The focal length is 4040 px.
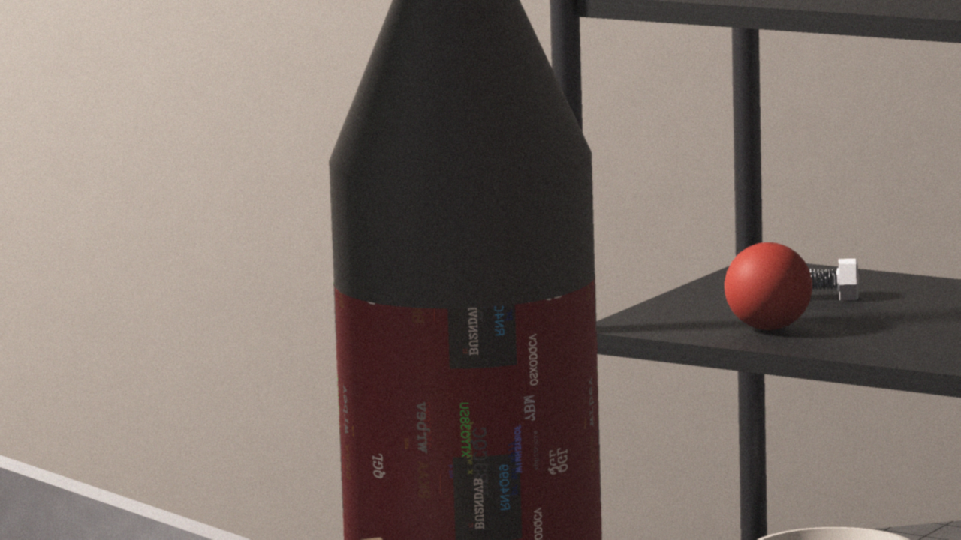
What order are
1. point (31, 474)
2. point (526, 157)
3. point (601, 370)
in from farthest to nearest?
point (601, 370), point (31, 474), point (526, 157)

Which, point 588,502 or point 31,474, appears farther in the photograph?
point 31,474

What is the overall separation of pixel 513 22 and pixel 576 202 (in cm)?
5.4

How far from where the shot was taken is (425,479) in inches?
45.33

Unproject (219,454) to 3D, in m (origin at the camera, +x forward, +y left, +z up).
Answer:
(4.348, 0.281, -0.198)

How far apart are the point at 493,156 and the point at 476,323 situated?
0.048 meters

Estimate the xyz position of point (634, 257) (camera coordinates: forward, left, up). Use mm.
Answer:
(4404, -167, 14)

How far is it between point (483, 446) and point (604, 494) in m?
3.316

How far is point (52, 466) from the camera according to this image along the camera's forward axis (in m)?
4.310

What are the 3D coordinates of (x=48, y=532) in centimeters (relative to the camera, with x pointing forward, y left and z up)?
(125.6, 13.4, -8.2)

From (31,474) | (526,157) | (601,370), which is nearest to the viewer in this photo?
(526,157)

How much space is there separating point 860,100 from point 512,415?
3309 millimetres

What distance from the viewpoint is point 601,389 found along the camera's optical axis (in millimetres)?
4428

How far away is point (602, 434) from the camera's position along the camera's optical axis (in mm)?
4439

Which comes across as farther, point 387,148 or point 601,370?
point 601,370

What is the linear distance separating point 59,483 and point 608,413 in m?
3.197

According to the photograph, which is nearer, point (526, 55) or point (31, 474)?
point (526, 55)

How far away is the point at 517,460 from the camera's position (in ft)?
3.775

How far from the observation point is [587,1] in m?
2.574

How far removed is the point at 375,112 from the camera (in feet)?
3.755

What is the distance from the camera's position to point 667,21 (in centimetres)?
254.5

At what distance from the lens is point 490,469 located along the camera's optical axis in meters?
1.149

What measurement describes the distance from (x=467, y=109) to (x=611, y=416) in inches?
130.42
